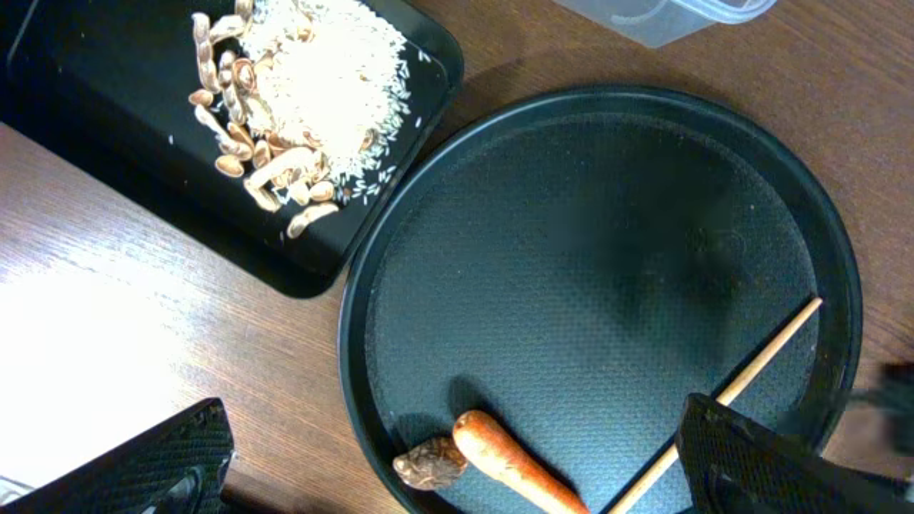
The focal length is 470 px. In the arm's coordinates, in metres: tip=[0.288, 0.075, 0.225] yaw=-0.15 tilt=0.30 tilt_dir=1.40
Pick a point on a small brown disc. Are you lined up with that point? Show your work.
Small brown disc: pixel (427, 460)
Where the gripper would land: (454, 256)
Error right in the picture ≈ -0.018 m
Error up in the picture ≈ -0.148 m
Picture right, in the arm's axes = (cos(yaw), sin(yaw)) = (cos(-0.15), sin(-0.15)) = (0.989, -0.149)
Picture up, in the arm's axes = (-sin(yaw), cos(yaw)) = (0.149, 0.989)
Move = error right · picture right + error up · picture up = -0.018 · (0.989, -0.149) + (-0.148) · (0.149, 0.989) = (-0.040, -0.144) m
Target = tip + move = (0.288, 0.075) + (-0.040, -0.144) = (0.248, -0.069) m
Distance to move = √((-0.040)² + (-0.144)²) = 0.149 m
Lined up (within 0.02 m)? 0.149 ≥ 0.02, so no
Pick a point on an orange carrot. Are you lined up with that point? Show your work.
Orange carrot: pixel (516, 467)
Where the gripper would land: (454, 256)
Error right in the picture ≈ 0.046 m
Error up in the picture ≈ -0.152 m
Picture right, in the arm's axes = (cos(yaw), sin(yaw)) = (cos(-0.15), sin(-0.15)) = (0.989, -0.149)
Picture up, in the arm's axes = (-sin(yaw), cos(yaw)) = (0.149, 0.989)
Move = error right · picture right + error up · picture up = 0.046 · (0.989, -0.149) + (-0.152) · (0.149, 0.989) = (0.023, -0.157) m
Target = tip + move = (0.288, 0.075) + (0.023, -0.157) = (0.311, -0.082) m
Distance to move = √(0.023² + (-0.157)²) = 0.159 m
Lined up (within 0.02 m)? 0.159 ≥ 0.02, so no
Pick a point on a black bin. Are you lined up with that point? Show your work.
Black bin: pixel (86, 157)
Where the gripper would land: (454, 256)
Error right in the picture ≈ -0.243 m
Error up in the picture ≈ 0.066 m
Picture right, in the arm's axes = (cos(yaw), sin(yaw)) = (cos(-0.15), sin(-0.15)) = (0.989, -0.149)
Picture up, in the arm's axes = (-sin(yaw), cos(yaw)) = (0.149, 0.989)
Move = error right · picture right + error up · picture up = -0.243 · (0.989, -0.149) + 0.066 · (0.149, 0.989) = (-0.230, 0.101) m
Target = tip + move = (0.288, 0.075) + (-0.230, 0.101) = (0.058, 0.176) m
Distance to move = √((-0.230)² + 0.101²) = 0.251 m
Lined up (within 0.02 m)? 0.251 ≥ 0.02, so no
